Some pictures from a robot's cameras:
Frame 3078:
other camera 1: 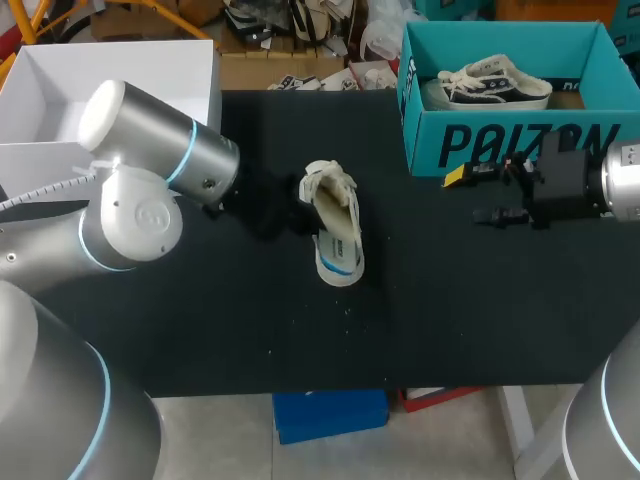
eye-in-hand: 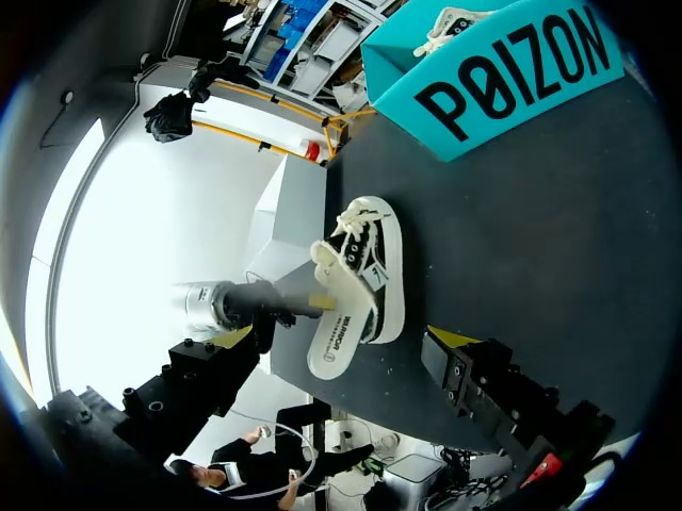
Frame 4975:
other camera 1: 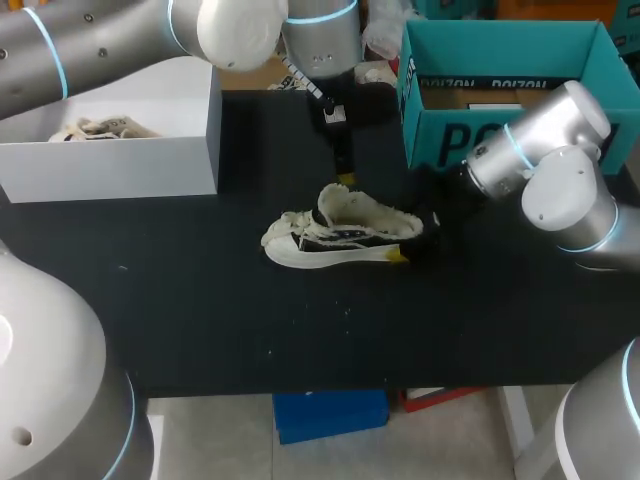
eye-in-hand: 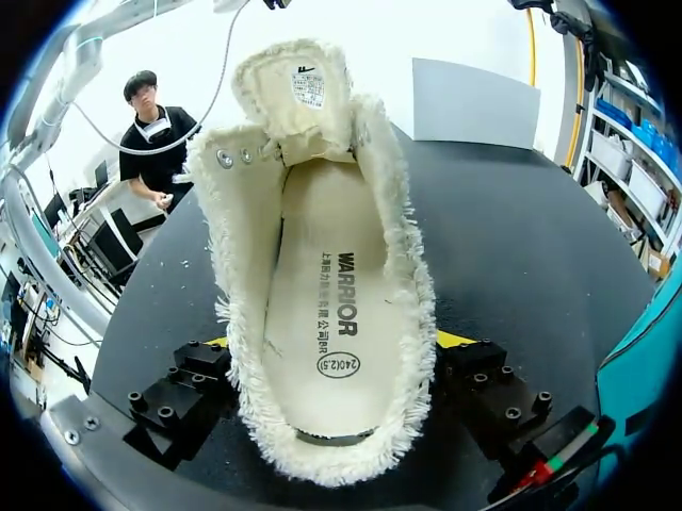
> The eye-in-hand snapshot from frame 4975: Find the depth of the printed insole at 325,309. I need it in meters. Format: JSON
{"estimate_m": 0.103}
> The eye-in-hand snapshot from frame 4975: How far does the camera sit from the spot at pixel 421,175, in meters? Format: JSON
{"estimate_m": 0.232}
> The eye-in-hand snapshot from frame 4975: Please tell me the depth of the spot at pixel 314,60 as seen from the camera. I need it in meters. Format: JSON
{"estimate_m": 0.094}
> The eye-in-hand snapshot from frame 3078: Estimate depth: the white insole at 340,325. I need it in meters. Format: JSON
{"estimate_m": 0.300}
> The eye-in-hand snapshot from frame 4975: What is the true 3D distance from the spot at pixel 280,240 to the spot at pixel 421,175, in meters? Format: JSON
{"estimate_m": 0.180}
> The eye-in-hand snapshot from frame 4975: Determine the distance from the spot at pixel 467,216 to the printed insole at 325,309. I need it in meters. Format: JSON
{"estimate_m": 0.150}
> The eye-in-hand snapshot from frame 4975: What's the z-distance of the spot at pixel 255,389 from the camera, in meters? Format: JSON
{"estimate_m": 0.066}
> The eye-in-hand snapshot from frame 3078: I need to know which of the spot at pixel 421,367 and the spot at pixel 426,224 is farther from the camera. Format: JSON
{"estimate": "spot at pixel 426,224"}
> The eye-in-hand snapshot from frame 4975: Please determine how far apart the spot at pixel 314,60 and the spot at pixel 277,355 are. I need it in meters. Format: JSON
{"estimate_m": 0.156}
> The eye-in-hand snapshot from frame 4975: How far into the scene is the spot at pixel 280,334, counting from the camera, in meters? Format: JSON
{"estimate_m": 0.094}
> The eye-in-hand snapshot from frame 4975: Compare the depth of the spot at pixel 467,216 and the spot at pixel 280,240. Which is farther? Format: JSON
{"estimate": "spot at pixel 467,216"}
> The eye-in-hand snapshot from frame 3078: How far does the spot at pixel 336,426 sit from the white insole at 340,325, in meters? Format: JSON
{"estimate_m": 1.696}
